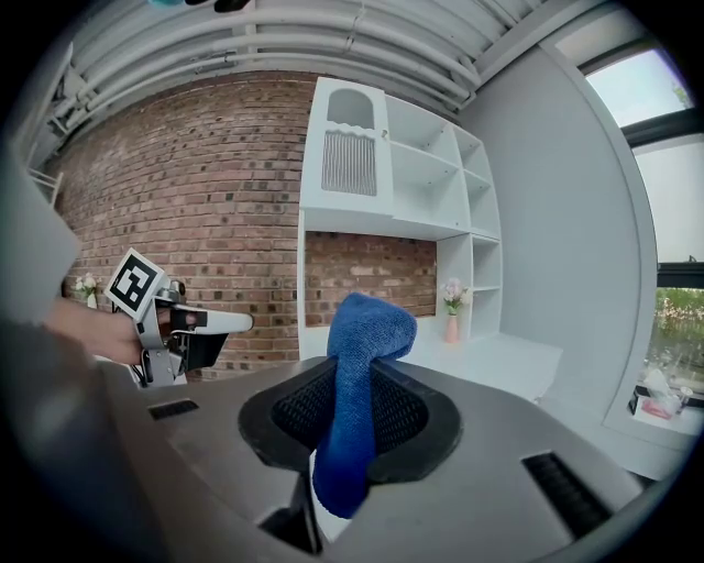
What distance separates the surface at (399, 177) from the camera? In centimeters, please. 78.2
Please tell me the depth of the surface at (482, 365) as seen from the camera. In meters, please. 0.462
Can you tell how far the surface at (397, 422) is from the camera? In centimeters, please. 6.5
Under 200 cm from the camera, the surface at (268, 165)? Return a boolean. true
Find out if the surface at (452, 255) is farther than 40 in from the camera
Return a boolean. false
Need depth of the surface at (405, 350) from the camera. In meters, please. 0.109
